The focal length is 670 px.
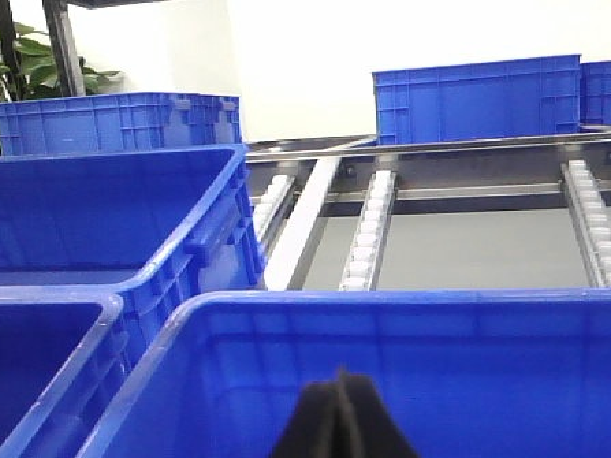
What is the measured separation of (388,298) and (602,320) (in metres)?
0.137

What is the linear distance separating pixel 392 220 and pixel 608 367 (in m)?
0.621

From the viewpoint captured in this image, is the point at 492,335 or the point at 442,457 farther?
the point at 442,457

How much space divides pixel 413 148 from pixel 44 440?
0.792 m

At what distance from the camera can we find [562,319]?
430mm

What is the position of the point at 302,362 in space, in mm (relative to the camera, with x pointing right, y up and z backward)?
(-2, -99, -494)

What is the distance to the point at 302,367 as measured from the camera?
1.625ft

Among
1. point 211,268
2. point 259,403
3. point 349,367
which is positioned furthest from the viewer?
point 211,268

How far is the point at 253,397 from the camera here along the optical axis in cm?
51.9

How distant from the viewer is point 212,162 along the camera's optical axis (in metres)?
0.795

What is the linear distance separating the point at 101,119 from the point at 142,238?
818 millimetres

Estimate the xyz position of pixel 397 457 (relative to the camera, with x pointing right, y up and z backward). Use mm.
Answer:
(12, -29, -85)

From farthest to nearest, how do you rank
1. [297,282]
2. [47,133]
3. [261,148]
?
[47,133] → [261,148] → [297,282]

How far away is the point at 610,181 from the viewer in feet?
3.264

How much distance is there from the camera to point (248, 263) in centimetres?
78.3

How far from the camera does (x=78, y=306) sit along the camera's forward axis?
1.675ft

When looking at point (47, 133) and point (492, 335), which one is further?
point (47, 133)

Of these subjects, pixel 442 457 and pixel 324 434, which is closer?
pixel 324 434

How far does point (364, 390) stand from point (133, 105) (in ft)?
5.074

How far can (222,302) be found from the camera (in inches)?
19.09

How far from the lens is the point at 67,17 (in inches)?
90.64

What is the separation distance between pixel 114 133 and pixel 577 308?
1.361m

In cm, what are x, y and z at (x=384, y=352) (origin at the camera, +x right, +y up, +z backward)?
(5.6, -8.8, -47.3)
